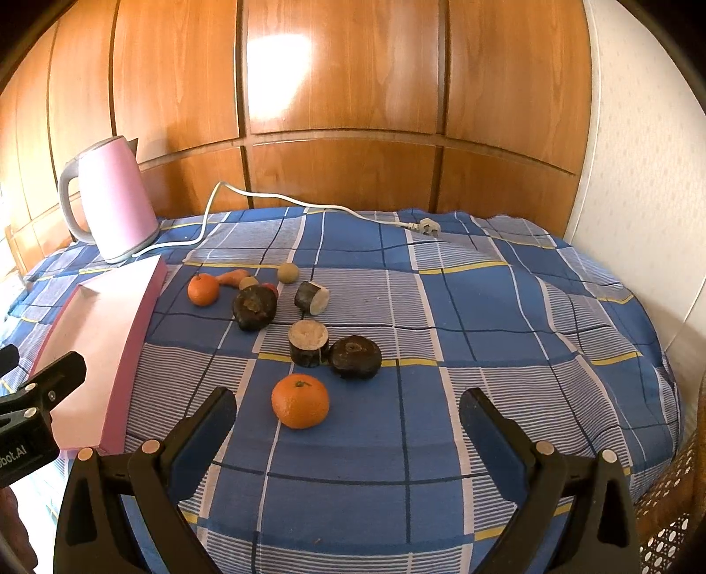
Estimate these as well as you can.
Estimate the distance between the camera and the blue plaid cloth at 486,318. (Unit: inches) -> 11.0
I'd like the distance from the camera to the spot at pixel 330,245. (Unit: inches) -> 15.6
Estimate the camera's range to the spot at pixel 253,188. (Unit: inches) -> 19.9
